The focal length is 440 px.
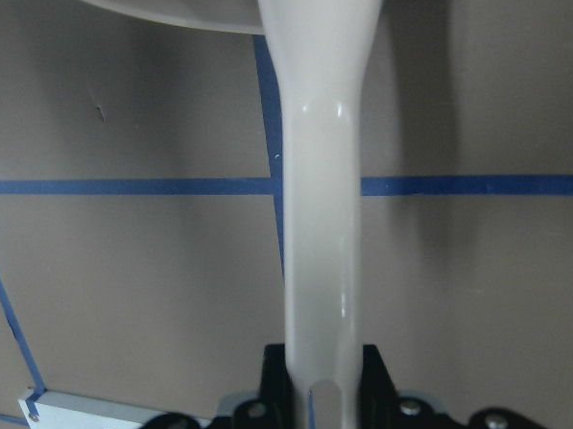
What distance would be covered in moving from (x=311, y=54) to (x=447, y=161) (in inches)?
4.15

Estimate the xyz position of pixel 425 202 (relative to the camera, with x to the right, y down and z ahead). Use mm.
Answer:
(69, -6, 218)

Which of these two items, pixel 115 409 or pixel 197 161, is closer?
pixel 197 161

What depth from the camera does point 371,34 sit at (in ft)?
0.455

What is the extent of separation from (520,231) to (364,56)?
0.420 ft

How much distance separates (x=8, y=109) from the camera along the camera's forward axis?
0.268m

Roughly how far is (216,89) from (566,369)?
0.772 ft

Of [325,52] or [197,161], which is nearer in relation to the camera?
[325,52]

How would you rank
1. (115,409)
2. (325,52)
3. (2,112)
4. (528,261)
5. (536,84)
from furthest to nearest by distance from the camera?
(115,409)
(2,112)
(528,261)
(536,84)
(325,52)

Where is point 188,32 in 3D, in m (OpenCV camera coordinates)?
(-0.048, -0.089, 0.216)

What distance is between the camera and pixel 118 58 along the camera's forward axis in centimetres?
23.3

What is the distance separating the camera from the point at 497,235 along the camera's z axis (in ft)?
0.705

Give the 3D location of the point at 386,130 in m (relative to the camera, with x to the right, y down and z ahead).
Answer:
(0.047, -0.040, 0.209)

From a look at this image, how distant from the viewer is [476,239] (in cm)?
21.9

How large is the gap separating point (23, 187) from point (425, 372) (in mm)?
280

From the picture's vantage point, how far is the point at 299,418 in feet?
0.432

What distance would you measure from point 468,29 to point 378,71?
0.040 m

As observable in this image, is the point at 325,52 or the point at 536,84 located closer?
the point at 325,52

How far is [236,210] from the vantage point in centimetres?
25.2

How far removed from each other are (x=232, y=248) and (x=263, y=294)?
3.5 centimetres

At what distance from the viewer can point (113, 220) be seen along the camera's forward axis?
0.925 feet

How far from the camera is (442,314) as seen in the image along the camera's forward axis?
0.242 m

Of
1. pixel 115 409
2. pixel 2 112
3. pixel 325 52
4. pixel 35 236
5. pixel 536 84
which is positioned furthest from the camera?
pixel 115 409
